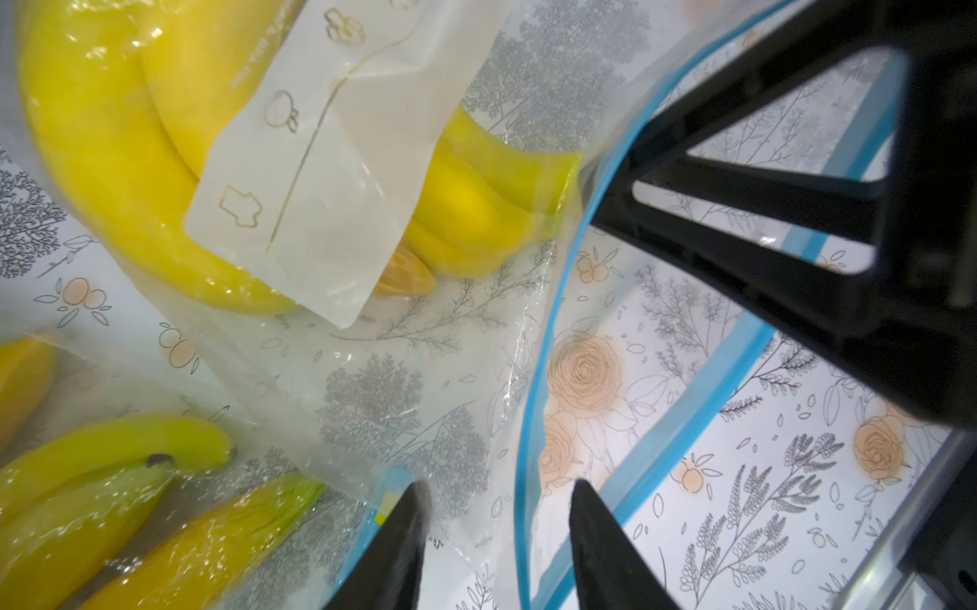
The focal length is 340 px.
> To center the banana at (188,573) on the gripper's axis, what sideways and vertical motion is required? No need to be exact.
11 centimetres to the left, then 5 centimetres down
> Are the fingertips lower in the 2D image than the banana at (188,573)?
no
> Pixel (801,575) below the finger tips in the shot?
yes
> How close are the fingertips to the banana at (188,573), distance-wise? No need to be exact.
roughly 12 centimetres
